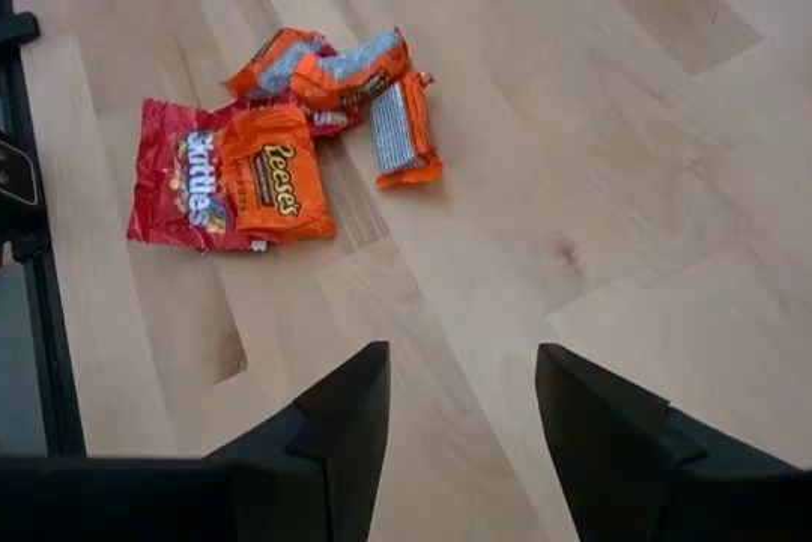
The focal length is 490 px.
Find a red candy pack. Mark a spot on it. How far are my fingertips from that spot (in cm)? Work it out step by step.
Where the fingertips would meet: pixel (469, 356), depth ≈ 10.9 cm
Red candy pack: pixel (182, 213), depth ≈ 25.6 cm
Forward = object depth - fingertip depth = 25.6 - 10.9 = 14.7 cm
Right of the fingertips ≈ -13.8 cm
Down from the fingertips ≈ -5.1 cm
Distance = sqrt(forward^2 + right^2 + down^2) = sqrt(14.7^2 + (-13.8)^2 + (-5.1)^2) = 20.8 cm
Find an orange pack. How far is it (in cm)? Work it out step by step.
Position in the image: (269, 160)
Opposite edges: (254, 110), (289, 241)
Apparent span = sqrt((289 - 254)^2 + (241 - 110)^2) = 136 px
Real span ≈ 7.2 cm
Depth = focal length * real span / apparent span = 490 * 7.2 / 136 = 25.9 cm
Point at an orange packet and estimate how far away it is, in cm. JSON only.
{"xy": [409, 160], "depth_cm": 25.2}
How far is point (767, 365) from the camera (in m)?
0.211
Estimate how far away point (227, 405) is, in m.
0.238
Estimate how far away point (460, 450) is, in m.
0.217
